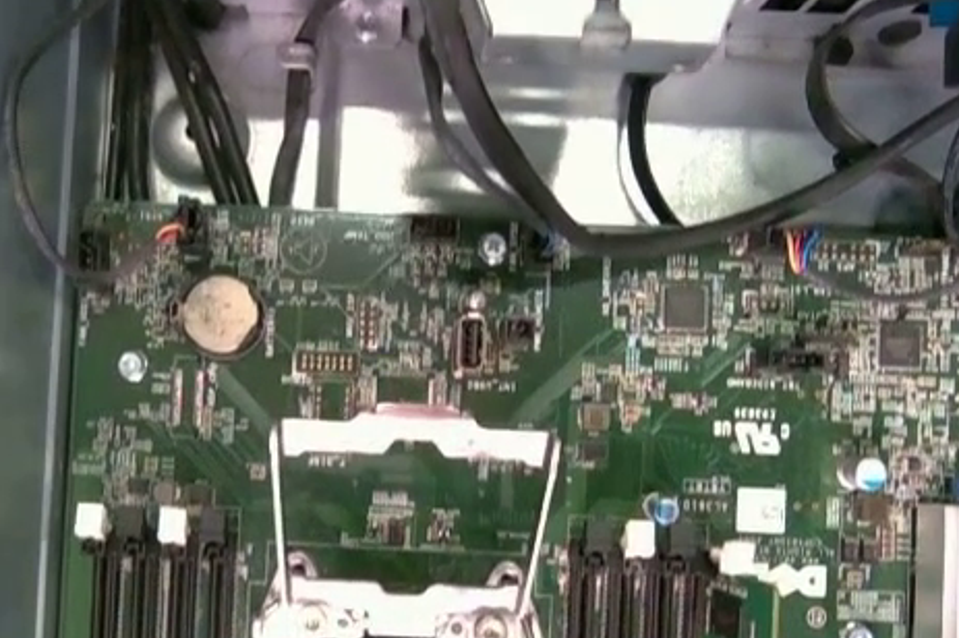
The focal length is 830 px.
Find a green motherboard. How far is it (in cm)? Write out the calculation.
Location: (752, 429)
Opposite edges: (64, 543), (932, 559)
Apparent span = √((932 − 64)² + (559 − 543)²) = 868 px
Real span ≈ 22.5 cm
Depth = focal length × real span / apparent span = 830 × 22.5 / 868 = 21.5 cm
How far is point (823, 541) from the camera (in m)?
0.216
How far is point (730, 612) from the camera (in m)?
0.196
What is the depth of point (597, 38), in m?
0.139
